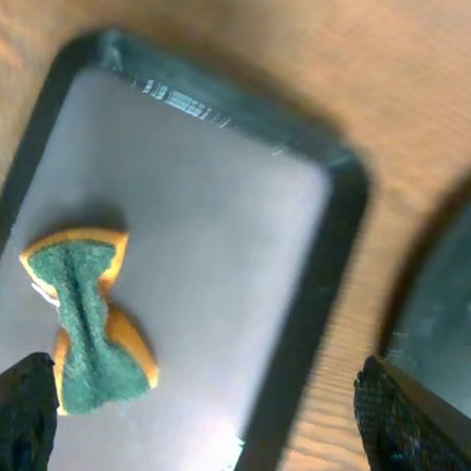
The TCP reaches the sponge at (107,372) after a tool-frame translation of 50 mm left, 103 mm down and 106 mm forward.
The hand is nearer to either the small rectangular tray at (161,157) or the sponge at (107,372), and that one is the sponge.
